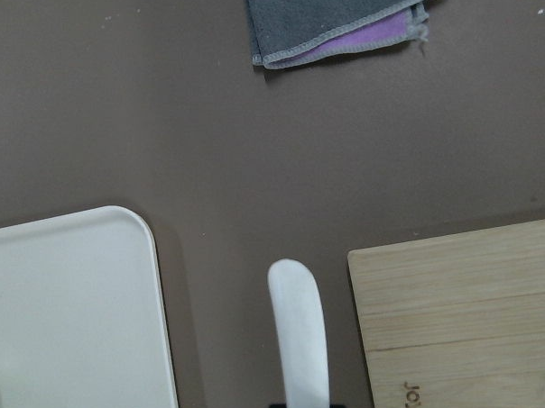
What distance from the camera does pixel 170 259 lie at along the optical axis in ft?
1.043

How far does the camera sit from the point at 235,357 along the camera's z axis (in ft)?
0.992

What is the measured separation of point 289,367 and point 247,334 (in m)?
0.160

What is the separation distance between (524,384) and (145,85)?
331 millimetres

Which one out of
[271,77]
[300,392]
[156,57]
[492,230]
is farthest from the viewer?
[156,57]

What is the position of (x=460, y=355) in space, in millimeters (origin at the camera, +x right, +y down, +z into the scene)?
(115, 92, 255)

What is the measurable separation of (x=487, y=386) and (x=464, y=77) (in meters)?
0.197

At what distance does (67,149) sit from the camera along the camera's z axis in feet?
1.126

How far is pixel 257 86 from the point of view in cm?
31.0

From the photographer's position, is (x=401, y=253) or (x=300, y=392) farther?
(x=401, y=253)

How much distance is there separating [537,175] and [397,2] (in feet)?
0.480

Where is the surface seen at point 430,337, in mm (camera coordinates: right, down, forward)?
(98, 83, 259)

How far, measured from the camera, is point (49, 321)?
337mm

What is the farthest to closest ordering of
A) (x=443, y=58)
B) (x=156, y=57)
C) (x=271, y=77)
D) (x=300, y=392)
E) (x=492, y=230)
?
(x=156, y=57) > (x=271, y=77) > (x=443, y=58) > (x=492, y=230) > (x=300, y=392)

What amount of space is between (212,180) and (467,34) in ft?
0.669

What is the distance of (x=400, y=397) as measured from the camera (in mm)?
261

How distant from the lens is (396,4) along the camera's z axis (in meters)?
0.282

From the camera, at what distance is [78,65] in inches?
13.58

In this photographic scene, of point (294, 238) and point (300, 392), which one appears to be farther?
point (294, 238)

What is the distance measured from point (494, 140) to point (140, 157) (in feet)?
0.837

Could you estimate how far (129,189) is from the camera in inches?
12.95

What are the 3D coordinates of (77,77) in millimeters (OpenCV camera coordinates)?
(-162, -105, 344)

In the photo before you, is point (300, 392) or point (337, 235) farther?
point (337, 235)
